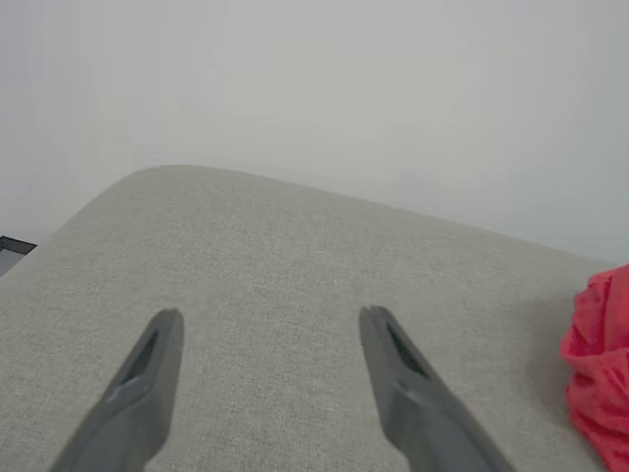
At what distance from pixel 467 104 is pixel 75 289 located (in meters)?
0.53

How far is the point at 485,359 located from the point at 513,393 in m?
0.03

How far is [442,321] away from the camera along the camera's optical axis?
0.33 m

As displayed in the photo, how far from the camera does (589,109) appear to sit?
0.60 metres

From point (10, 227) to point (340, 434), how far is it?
871mm

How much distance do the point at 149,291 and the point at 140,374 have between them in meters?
0.24

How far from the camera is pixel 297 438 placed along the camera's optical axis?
0.24 meters

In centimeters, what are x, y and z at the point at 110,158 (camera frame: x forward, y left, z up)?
(71.9, 34.3, 13.1)

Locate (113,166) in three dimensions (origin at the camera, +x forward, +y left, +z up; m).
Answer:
(0.725, 0.341, 0.118)

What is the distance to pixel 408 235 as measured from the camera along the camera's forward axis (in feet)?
1.44

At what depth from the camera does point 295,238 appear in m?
0.40

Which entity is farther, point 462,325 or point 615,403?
point 462,325

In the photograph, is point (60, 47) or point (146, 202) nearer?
point (146, 202)

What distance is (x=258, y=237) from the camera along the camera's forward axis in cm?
39.2

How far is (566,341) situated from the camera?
29.7 centimetres

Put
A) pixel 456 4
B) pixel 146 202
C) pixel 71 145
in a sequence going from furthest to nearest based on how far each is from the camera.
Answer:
pixel 71 145
pixel 456 4
pixel 146 202

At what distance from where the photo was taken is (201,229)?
15.34 inches

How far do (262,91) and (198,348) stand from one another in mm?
448

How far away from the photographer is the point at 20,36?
0.63 metres

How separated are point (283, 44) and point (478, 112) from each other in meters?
0.27

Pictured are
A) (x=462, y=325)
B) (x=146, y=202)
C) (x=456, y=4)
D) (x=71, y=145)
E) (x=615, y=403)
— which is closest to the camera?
(x=615, y=403)

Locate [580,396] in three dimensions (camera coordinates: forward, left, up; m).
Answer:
(0.268, -0.156, -0.095)

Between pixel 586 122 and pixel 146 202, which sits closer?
pixel 146 202
